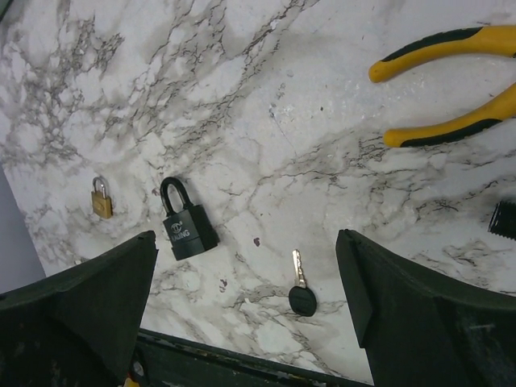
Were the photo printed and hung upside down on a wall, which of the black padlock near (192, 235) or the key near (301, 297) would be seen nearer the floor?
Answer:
the black padlock
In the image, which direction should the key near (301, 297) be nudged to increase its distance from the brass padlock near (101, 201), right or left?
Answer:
right
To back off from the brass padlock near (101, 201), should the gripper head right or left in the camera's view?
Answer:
right
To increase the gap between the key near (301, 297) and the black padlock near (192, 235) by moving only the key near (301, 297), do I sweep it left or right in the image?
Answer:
right
